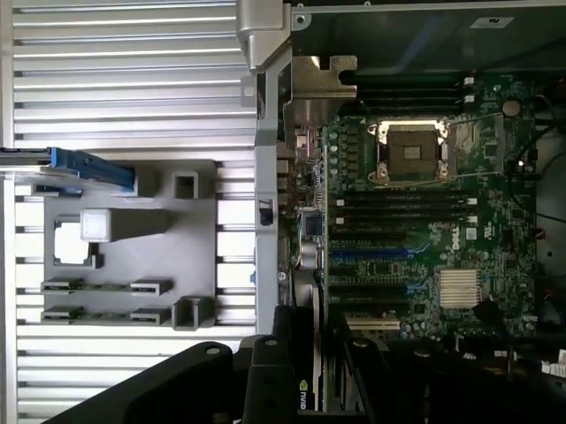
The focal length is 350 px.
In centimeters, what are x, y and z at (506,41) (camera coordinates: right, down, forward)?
(21.0, -16.4, 32.2)

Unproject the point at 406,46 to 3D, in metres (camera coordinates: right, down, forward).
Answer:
(0.120, -0.164, 0.333)

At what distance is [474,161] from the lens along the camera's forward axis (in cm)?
39.6

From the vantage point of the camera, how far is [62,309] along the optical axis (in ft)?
1.37

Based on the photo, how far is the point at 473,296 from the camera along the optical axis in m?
0.39

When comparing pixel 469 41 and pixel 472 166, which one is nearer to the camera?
pixel 469 41

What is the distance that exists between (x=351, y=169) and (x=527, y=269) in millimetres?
234

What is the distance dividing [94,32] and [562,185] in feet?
1.98

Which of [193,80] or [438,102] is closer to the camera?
[438,102]

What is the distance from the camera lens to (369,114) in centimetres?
40.3

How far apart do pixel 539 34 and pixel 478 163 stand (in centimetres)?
13.5

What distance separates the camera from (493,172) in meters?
0.39

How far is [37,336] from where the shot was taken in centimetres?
44.6

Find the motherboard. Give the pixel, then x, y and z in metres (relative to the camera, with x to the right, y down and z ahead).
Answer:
(424, 202), at (0.163, -0.015, 0.398)

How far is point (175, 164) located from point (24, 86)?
22.5 cm

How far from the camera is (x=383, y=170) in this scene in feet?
1.30

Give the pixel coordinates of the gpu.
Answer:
(309, 354)

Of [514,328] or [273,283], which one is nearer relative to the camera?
[273,283]

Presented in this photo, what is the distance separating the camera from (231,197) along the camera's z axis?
1.424 ft
